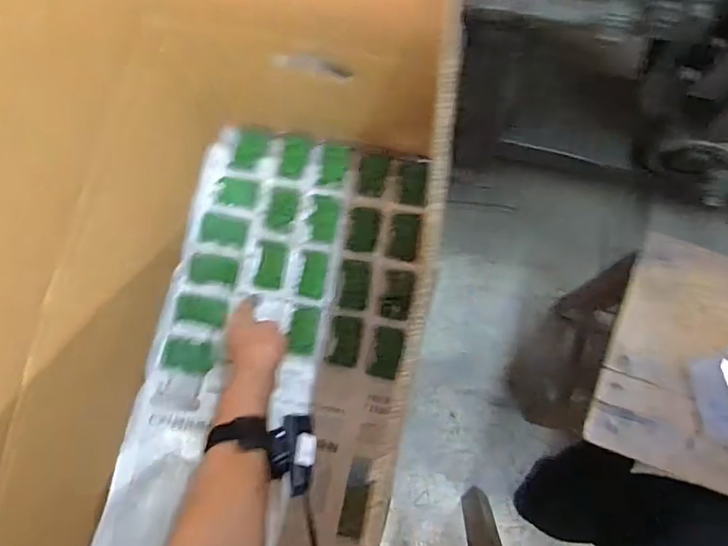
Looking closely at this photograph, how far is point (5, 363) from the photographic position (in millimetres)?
520

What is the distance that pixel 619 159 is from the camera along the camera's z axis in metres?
0.919

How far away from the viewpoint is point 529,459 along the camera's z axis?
102.3 centimetres

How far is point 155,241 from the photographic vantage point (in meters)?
0.686

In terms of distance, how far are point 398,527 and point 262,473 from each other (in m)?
0.659

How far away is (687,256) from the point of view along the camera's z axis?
59.6 cm

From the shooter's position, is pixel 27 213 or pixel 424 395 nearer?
pixel 27 213

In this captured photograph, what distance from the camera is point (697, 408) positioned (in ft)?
1.866

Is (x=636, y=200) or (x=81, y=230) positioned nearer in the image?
(x=81, y=230)

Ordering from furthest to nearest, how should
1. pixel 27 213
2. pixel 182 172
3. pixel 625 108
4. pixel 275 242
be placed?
pixel 625 108 → pixel 275 242 → pixel 182 172 → pixel 27 213

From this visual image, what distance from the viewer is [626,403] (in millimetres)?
584

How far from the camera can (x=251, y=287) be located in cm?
75.6

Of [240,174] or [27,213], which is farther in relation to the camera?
[240,174]

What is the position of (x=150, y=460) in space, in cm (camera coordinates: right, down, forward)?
(-25.6, 22.8, 70.0)

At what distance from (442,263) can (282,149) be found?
1.396ft

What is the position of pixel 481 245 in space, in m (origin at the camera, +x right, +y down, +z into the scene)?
(0.236, -0.054, 1.078)

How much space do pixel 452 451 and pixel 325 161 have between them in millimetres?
626

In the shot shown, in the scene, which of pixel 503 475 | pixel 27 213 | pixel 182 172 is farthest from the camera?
pixel 503 475

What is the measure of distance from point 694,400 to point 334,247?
1.575ft

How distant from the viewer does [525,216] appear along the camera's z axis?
107.4cm

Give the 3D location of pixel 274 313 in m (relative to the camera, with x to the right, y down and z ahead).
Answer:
(-0.113, 0.053, 0.729)

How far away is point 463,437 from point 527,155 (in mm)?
565

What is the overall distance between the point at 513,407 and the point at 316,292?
0.520 metres
